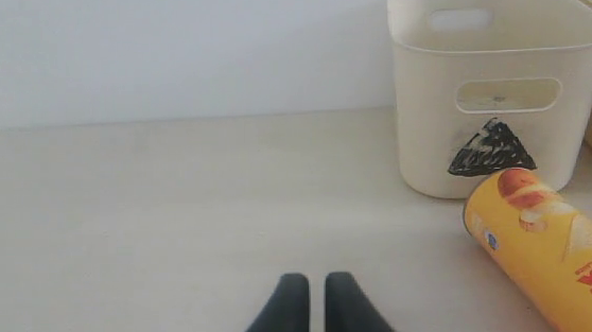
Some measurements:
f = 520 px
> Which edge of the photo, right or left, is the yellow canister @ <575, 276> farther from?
left
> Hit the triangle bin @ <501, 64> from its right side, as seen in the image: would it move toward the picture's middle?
yes
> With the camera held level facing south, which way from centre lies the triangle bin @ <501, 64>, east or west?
west
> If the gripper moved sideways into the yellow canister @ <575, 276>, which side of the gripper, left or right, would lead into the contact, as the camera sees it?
right
